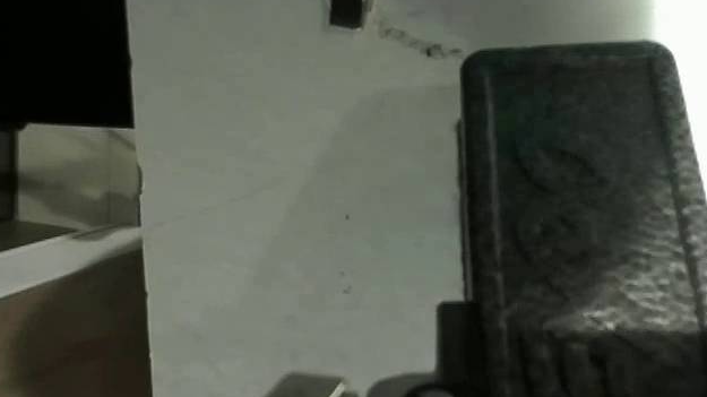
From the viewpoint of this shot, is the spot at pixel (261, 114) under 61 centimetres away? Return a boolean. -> True
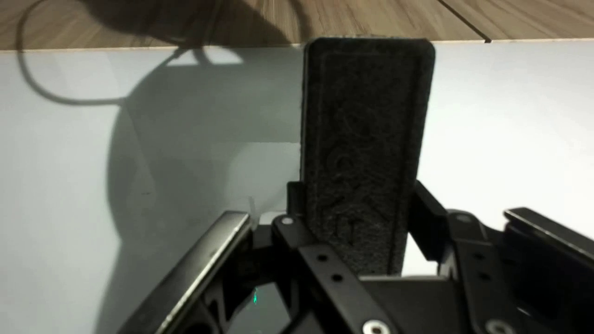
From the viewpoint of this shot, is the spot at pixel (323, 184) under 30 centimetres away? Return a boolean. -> True
